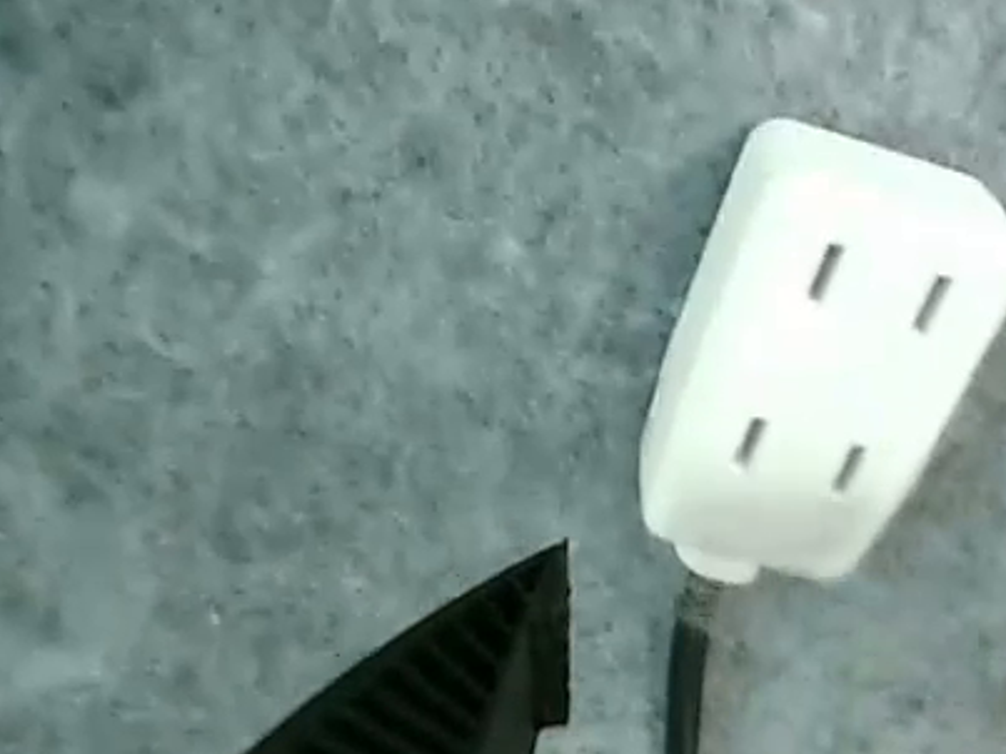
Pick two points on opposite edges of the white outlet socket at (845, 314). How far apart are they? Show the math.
Physical size ≈ 5.8 cm
Edge pixels: (742, 583), (907, 155)
Size in the image = √((907 − 742)² + (583 − 155)²) = 459 px
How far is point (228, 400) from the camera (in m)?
0.144
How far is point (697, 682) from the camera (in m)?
0.167
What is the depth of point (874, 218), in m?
0.115
